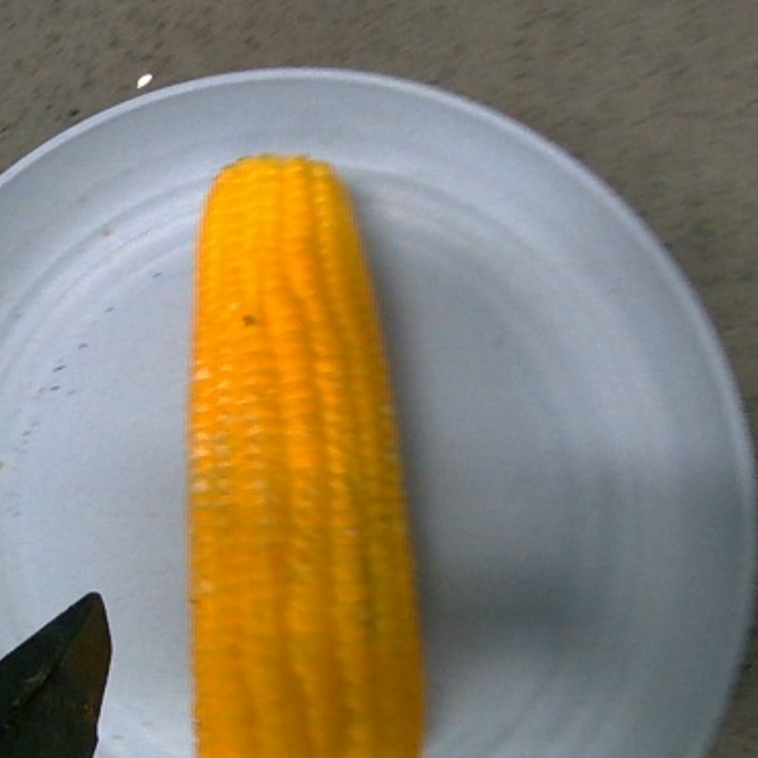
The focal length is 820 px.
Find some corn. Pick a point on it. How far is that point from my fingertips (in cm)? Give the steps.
Where the fingertips would meet: pixel (428, 614), depth ≈ 10.0 cm
Corn: pixel (307, 656), depth ≈ 16.3 cm
Forward = object depth − fingertip depth = 16.3 − 10.0 = 6.3 cm
Right of the fingertips ≈ -1.9 cm
Down from the fingertips ≈ 2.2 cm
Straight-line distance = √(forward² + right² + down²) = √(6.3² + (-1.9)² + 2.2²) = 6.9 cm
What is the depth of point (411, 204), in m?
0.221
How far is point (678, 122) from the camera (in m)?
0.235
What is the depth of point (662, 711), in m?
0.185
